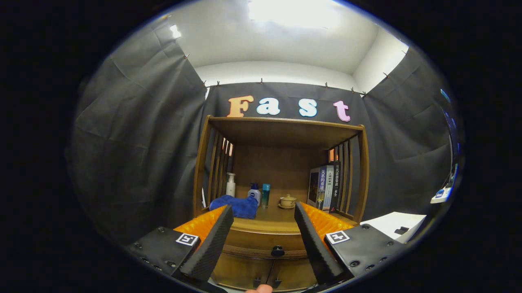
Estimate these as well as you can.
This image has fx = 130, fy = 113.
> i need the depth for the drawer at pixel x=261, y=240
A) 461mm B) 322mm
B
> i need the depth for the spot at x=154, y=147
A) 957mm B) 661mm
B
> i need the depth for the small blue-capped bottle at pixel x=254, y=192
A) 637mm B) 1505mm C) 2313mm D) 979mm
A
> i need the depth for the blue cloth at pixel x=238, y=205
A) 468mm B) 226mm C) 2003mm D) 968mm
A
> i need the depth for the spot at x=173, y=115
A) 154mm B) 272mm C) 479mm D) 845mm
D
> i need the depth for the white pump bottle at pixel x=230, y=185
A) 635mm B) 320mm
A
